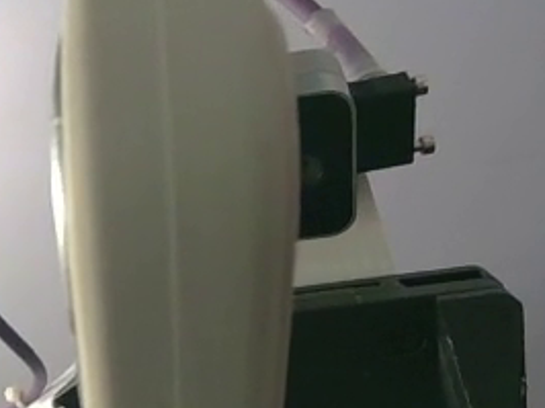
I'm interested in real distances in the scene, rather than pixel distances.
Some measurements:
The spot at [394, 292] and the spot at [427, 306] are 0.01m apart.
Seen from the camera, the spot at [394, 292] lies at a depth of 0.22m.
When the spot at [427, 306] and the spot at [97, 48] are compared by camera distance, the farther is the spot at [427, 306].
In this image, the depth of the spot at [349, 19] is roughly 0.70m.
